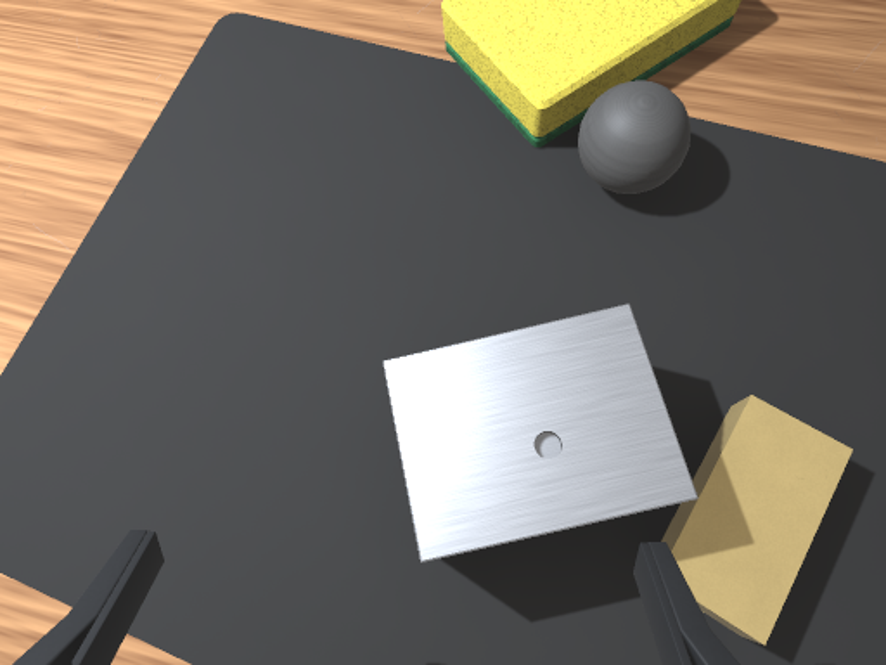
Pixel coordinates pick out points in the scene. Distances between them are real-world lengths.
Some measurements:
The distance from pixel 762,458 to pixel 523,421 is 8.6cm.
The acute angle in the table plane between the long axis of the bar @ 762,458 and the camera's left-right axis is 57°.
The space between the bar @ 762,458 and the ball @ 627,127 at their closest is 8.7cm.
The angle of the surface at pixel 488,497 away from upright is 90°.
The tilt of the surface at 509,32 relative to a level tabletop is 0°.
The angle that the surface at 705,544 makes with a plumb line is 90°.
